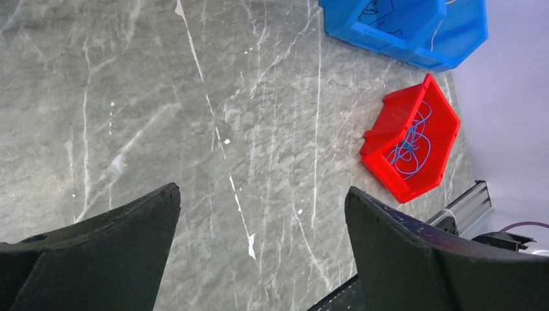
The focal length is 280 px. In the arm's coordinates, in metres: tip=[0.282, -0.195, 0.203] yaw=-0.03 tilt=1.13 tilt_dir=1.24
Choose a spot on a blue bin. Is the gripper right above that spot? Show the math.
Blue bin: pixel (428, 32)
Going straight down, the gripper lands at: (177, 194)
Offset right in the image: about 0.345 m
Offset up in the image: about 0.262 m
Image right, in the arm's axes = (cos(yaw), sin(yaw)) = (cos(-0.03), sin(-0.03)) = (1.000, -0.030)
Image up, in the arm's axes = (-sin(yaw), cos(yaw)) = (0.030, 1.000)
Move = offset right * image right + offset up * image up = 0.345 * (1.000, -0.030) + 0.262 * (0.030, 1.000) = (0.353, 0.252) m
Goal = tip + move = (0.282, -0.195) + (0.353, 0.252) = (0.635, 0.057) m
Distance to move = sqrt(0.353^2 + 0.252^2) = 0.434 m
Lined up (within 0.02 m)? 0.434 >= 0.02, so no
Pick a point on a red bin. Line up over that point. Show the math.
Red bin: pixel (416, 102)
Going straight down, the gripper lands at: (177, 194)
Offset right in the image: about 0.323 m
Offset up in the image: about 0.147 m
Image right, in the arm's axes = (cos(yaw), sin(yaw)) = (cos(-0.03), sin(-0.03)) = (1.000, -0.030)
Image up, in the arm's axes = (-sin(yaw), cos(yaw)) = (0.030, 1.000)
Move = offset right * image right + offset up * image up = 0.323 * (1.000, -0.030) + 0.147 * (0.030, 1.000) = (0.327, 0.137) m
Goal = tip + move = (0.282, -0.195) + (0.327, 0.137) = (0.609, -0.058) m
Distance to move = sqrt(0.327^2 + 0.137^2) = 0.355 m
Lined up to begin with (within 0.02 m)? 0.355 >= 0.02, so no
